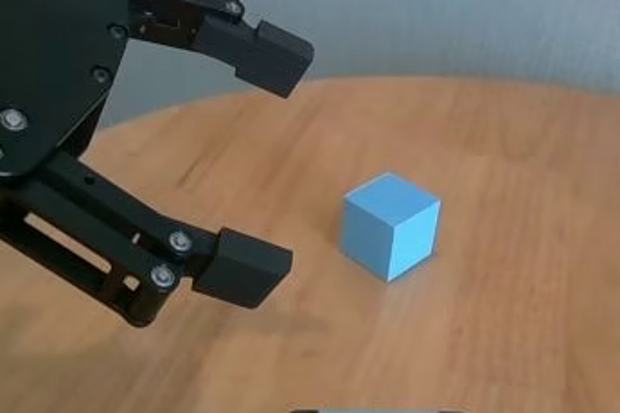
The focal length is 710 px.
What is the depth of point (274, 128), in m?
0.410
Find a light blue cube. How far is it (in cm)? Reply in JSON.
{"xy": [390, 214], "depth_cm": 29.7}
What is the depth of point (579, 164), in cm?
39.9
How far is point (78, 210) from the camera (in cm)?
14.6
